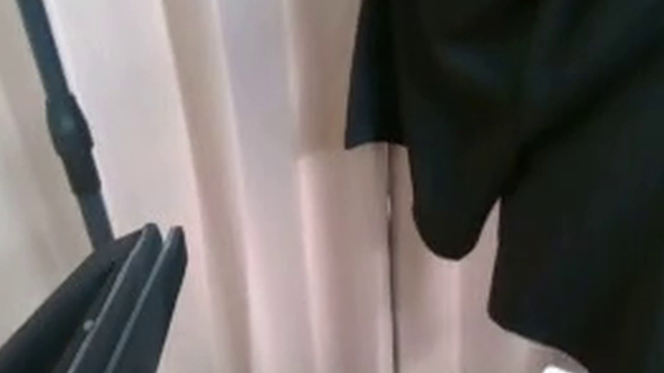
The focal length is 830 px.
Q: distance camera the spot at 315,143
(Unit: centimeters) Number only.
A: 112.8
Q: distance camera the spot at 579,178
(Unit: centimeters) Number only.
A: 70.0
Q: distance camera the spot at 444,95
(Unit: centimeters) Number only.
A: 82.7
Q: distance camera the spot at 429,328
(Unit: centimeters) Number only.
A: 136.1
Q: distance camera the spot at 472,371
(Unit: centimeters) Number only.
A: 146.3
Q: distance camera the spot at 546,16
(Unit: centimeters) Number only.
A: 63.9
